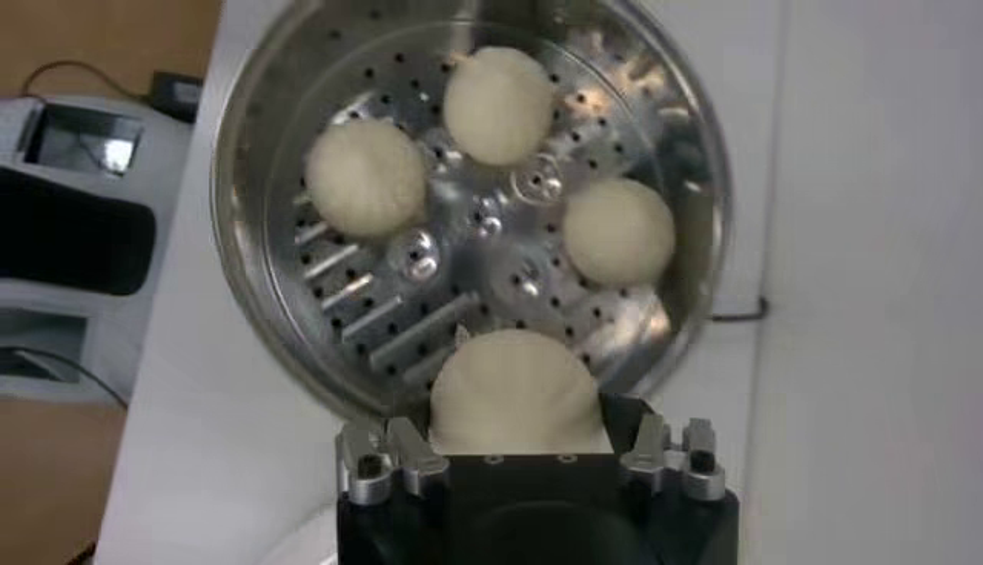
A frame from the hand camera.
The round cream-white dough bun seen at (499,89) less wide than 0.1 meters?

Yes.

Could you estimate how far the round cream-white dough bun seen at (499,89) is from the camera? Answer in a sentence.

Relative to the camera, the round cream-white dough bun seen at (499,89) sits at a depth of 0.316 meters.

